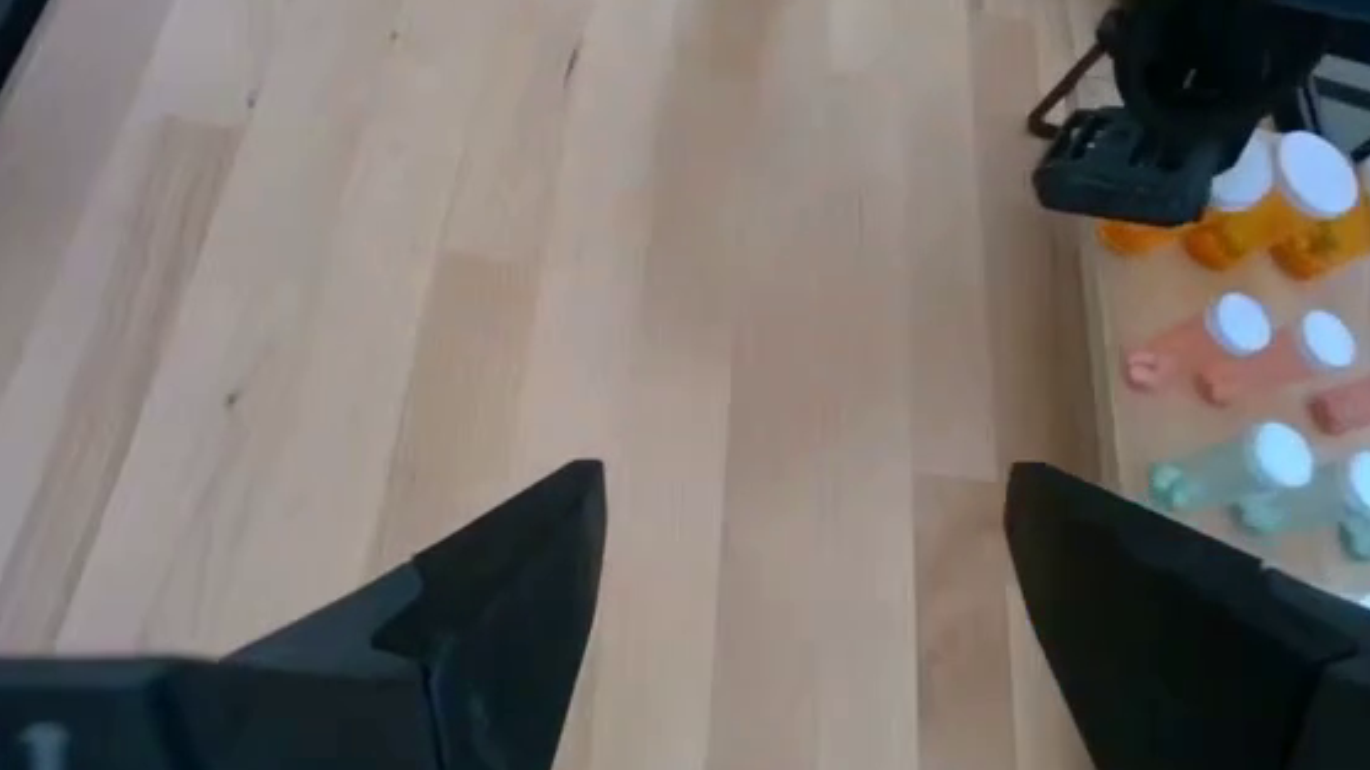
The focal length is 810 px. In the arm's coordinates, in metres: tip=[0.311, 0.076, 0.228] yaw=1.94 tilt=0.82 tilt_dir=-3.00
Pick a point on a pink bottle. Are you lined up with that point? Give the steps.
Pink bottle: at (1312, 348)
Spot straight below the gripper: (610, 663)
Error right in the image ≈ 0.280 m
Error up in the image ≈ 0.124 m
Image right, in the arm's axes = (cos(yaw), sin(yaw)) = (cos(1.94), sin(1.94)) = (-0.361, 0.933)
Image up, in the arm's axes = (-sin(yaw), cos(yaw)) = (-0.933, -0.361)
Move = error right × image right + error up × image up = 0.280 × (-0.361, 0.933) + 0.124 × (-0.933, -0.361) = (-0.217, 0.216) m
New position = tip + move = (0.311, 0.076) + (-0.217, 0.216) = (0.094, 0.292) m
Length of the move = √((-0.217)² + 0.216²) = 0.306 m
Lined up (within 0.02 m)? 0.306 ≥ 0.02, so no
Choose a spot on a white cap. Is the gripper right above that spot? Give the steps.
White cap: at (1317, 180)
Spot straight below the gripper: (610, 663)
Error right in the image ≈ 0.301 m
Error up in the image ≈ 0.208 m
Image right, in the arm's axes = (cos(yaw), sin(yaw)) = (cos(1.94), sin(1.94)) = (-0.361, 0.933)
Image up, in the arm's axes = (-sin(yaw), cos(yaw)) = (-0.933, -0.361)
Move = error right × image right + error up × image up = 0.301 × (-0.361, 0.933) + 0.208 × (-0.933, -0.361) = (-0.303, 0.206) m
New position = tip + move = (0.311, 0.076) + (-0.303, 0.206) = (0.008, 0.282) m
Length of the move = √((-0.303)² + 0.206²) = 0.366 m
Lined up (within 0.02 m)? 0.366 ≥ 0.02, so no
